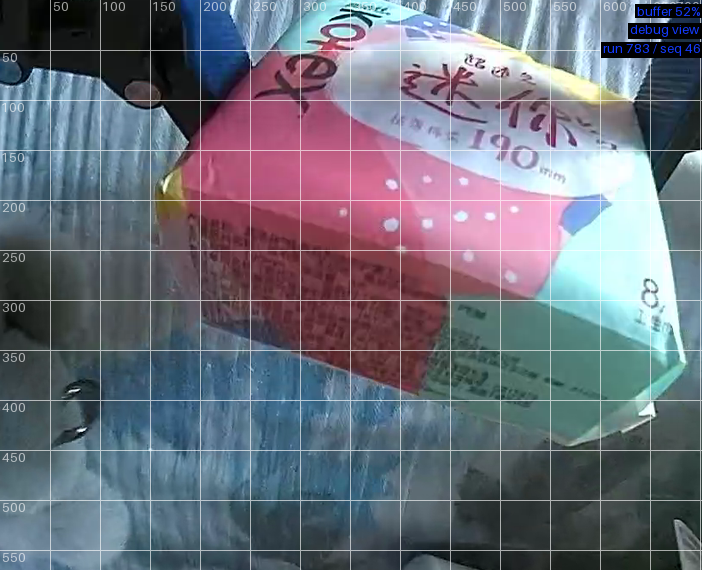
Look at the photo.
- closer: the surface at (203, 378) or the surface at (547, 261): surface at (547, 261)
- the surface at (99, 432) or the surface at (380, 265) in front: surface at (380, 265)
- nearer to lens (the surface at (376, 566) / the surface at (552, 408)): surface at (552, 408)
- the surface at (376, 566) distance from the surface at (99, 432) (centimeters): 12.8
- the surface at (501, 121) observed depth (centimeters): 8.5
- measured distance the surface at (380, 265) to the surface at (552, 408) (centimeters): 4.0
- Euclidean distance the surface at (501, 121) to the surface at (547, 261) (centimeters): 3.0
